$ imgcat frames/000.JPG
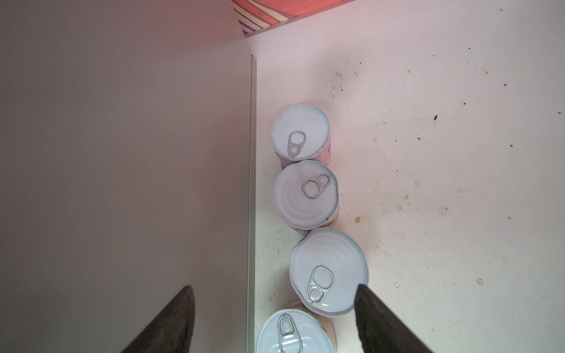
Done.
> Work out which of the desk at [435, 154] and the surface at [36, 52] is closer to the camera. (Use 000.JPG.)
surface at [36, 52]
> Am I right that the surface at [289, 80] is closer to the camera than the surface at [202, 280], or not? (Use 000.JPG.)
No.
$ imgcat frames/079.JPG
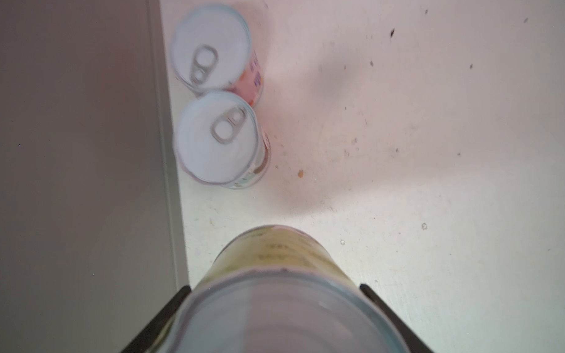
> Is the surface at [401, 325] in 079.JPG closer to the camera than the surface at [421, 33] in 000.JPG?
Yes.
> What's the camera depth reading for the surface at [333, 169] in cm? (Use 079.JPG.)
21.9
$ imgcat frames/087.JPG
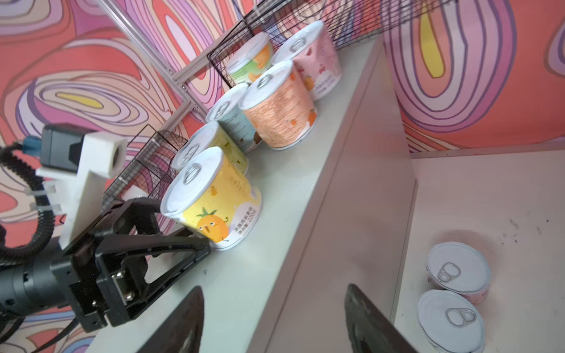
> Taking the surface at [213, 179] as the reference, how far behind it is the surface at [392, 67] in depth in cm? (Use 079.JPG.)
5.5
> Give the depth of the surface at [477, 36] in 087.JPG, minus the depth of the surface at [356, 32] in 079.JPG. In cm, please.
15.0
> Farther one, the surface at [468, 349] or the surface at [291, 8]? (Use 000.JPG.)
surface at [291, 8]
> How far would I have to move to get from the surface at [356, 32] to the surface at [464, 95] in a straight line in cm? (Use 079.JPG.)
12.2
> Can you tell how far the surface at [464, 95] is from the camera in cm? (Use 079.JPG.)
21.5
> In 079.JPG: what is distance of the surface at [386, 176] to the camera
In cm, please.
21.5
